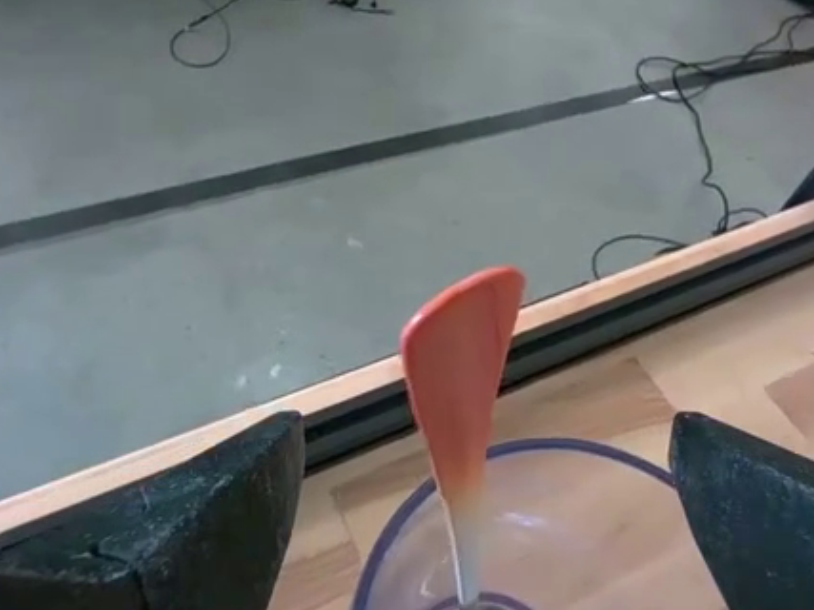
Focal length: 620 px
Operator: Which way, and how far, should the hand shift sideways to be centered on the orange-handled spoon seen at [458, 393]?
Robot: 0.6 centimetres left
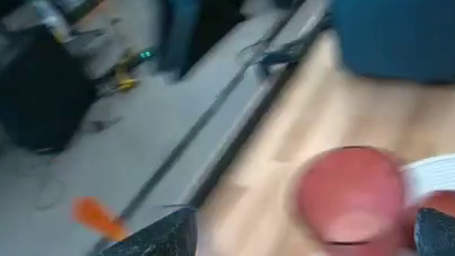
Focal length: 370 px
Operator: Which way, and how far, should the hand shift sideways to be centered on the tumbler seen at [353, 218]?
A. 5.9 centimetres left
B. 5.9 centimetres right
Robot: B
